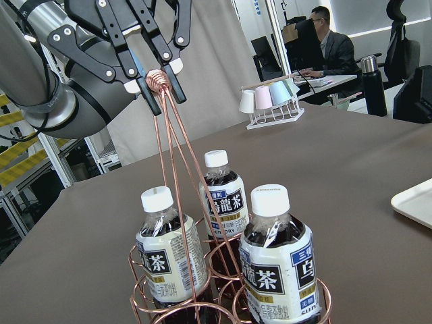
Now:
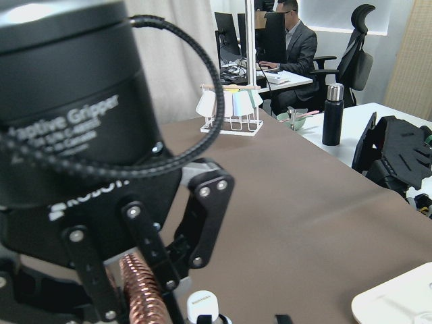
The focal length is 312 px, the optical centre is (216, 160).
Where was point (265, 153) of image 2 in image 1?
[307, 128]
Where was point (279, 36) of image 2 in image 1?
[313, 41]
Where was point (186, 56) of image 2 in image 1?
[228, 77]
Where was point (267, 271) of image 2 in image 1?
[311, 199]
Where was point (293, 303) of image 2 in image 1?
[336, 213]
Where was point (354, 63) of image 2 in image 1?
[400, 54]
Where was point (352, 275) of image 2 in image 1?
[393, 186]
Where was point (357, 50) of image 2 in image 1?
[400, 40]
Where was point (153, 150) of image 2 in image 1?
out of view
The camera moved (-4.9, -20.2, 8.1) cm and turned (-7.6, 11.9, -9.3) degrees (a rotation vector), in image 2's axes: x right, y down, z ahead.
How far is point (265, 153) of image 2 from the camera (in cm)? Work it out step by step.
In image 1: (307, 128)
Lens distortion: small
With the camera's turn undone = (307, 128) rotated by (7.6, -11.9, 9.3) degrees = (248, 97)
Disparity in y = 97 - 153 = -56 px
Pixels from centre = 97 - 160 = -63 px
Depth = (focal length × move down - pixels from centre × move ahead) / disparity = (312 × (-20.2) - (-63) × 8.1) / (-56) = (-6302.4 - (-510.3)) / (-56) = -5792.1 / (-56) = 103.4 cm
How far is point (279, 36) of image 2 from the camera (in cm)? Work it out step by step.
In image 1: (313, 41)
Lens distortion: small
With the camera's turn undone = (313, 41) rotated by (7.6, -11.9, 9.3) degrees = (270, 11)
Disparity in y = 11 - 36 = -25 px
Pixels from centre = 11 - 160 = -149 px
Depth = (focal length × move down - pixels from centre × move ahead) / disparity = (312 × (-20.2) - (-149) × 8.1) / (-25) = (-6302.4 - (-1206.9)) / (-25) = -5095.5 / (-25) = 203.8 cm
